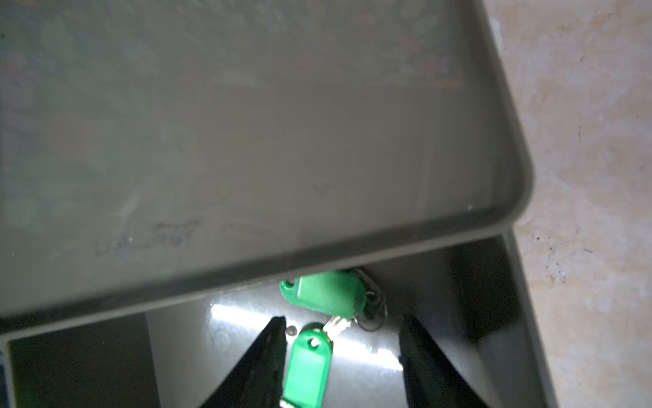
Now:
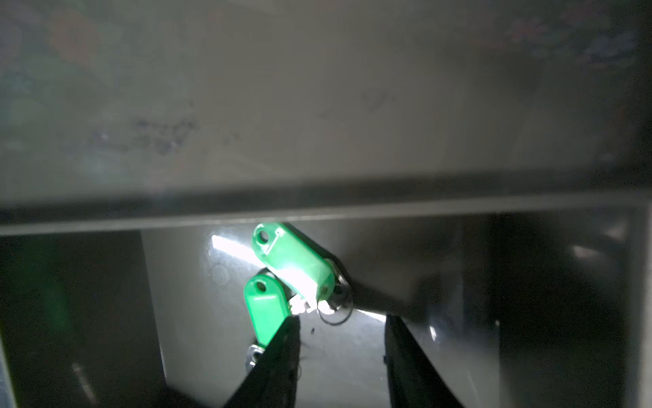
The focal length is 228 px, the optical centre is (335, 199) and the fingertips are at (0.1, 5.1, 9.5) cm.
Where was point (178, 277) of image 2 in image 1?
[181, 352]
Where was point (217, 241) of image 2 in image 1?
[216, 310]
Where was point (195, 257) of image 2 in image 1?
[197, 328]
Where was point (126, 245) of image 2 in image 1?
[132, 330]
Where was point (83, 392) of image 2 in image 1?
out of view
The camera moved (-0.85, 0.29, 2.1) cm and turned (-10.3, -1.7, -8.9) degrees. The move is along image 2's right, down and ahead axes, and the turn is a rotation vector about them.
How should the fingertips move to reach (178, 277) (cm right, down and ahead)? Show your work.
Match in image 1: (181, 352)
Lens distortion: small
Corrected for the turn = (181, 352) rotated by (10.3, 1.7, 8.9) degrees = (187, 275)
Parallax in x = 187 - 178 = 9 px, too small to triangulate
Depth ≈ 12.8 cm
Right of the camera ≈ -8.9 cm
Down from the camera ≈ 4.1 cm
From the fingertips = (right, down, depth) - fingertips = (-8.9, 4.1, 12.8) - (0.1, 5.1, 9.5) = (-9.0, -1.0, 3.3) cm
Would the fingertips close on that exact spot? no
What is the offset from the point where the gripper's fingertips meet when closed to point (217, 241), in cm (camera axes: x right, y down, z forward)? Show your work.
Match in image 1: (216, 310)
Lens distortion: small
Corrected for the turn = (216, 310) rotated by (10.3, 1.7, 8.9) degrees = (220, 245)
Parallax in y = 245 - 241 = 4 px, too small to triangulate
Depth ≈ 12.2 cm
Right of the camera ≈ -6.4 cm
Down from the camera ≈ 2.1 cm
From the fingertips = (right, down, depth) - fingertips = (-6.4, 2.1, 12.2) - (0.1, 5.1, 9.5) = (-6.5, -3.0, 2.7) cm
Would the fingertips close on that exact spot? no
